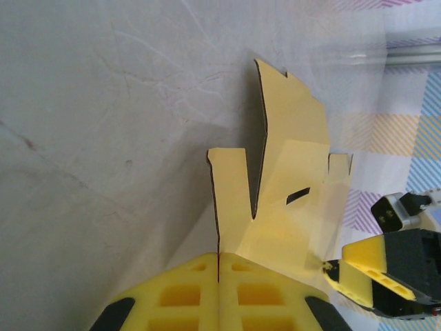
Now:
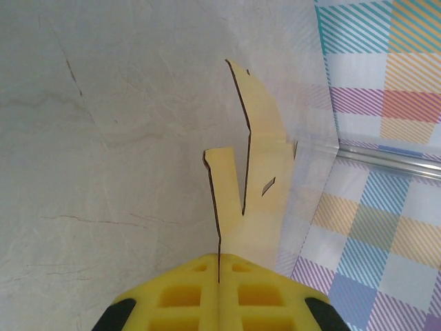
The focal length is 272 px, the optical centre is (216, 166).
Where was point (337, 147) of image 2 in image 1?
[385, 54]
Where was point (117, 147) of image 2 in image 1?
[148, 200]
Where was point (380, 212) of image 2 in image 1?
out of view
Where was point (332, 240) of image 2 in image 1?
[393, 165]
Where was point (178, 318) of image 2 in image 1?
on the gripper
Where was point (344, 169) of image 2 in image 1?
[393, 79]
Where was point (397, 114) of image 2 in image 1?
out of view
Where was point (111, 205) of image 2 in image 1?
hidden
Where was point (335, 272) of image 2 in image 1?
hidden
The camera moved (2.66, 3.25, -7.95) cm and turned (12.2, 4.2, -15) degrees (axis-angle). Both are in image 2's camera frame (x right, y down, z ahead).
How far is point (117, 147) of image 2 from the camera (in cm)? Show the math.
Same point in image 1: (148, 200)
Lens distortion: small
Without the rotation = (148, 200) rotated by (-12.2, -4.2, 15) degrees = (108, 239)
Shift in y = 239 - 147 = 92 px
Pixels from centre = 239 - 166 = 73 px
Depth = (focal length × move down - pixels from centre × move ahead) / shift = (272 × 3.25 - 73 × (-7.95)) / 92 = (884 - (-580.35)) / 92 = 1464.35 / 92 = 15.9 cm
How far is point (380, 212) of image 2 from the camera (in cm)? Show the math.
Same point in image 1: out of view, so can't triangulate
Estimated depth ≈ 63.6 cm
